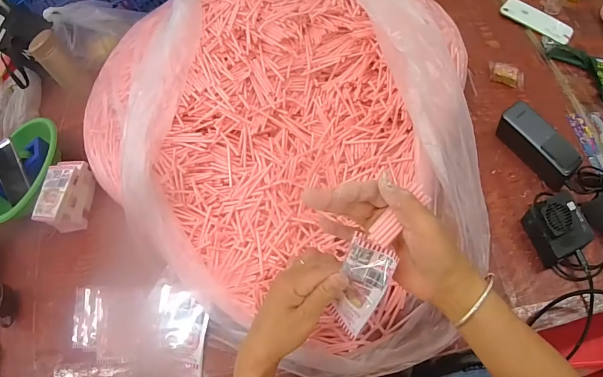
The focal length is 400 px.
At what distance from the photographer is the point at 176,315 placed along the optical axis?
19.54 inches

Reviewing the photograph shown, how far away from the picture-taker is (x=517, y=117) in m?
0.506

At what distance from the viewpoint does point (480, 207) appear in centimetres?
43.5

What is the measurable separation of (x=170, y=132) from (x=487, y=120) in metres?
0.466

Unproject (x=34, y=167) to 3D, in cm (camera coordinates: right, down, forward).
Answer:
(-51.4, -6.5, 64.9)

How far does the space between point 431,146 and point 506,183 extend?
0.528ft

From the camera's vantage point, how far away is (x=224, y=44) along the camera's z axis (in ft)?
1.848

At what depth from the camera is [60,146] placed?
30.03 inches

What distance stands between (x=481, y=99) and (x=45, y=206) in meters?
0.739

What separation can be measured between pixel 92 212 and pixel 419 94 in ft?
1.840

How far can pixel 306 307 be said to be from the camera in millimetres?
355

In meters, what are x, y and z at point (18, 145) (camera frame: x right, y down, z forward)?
(-0.571, -0.115, 0.661)

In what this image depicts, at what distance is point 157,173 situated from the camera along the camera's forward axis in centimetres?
51.6

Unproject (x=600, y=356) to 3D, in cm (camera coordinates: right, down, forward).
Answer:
(58.7, 29.7, 56.2)

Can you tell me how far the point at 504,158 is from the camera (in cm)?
53.4

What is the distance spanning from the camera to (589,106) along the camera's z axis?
1.814 feet
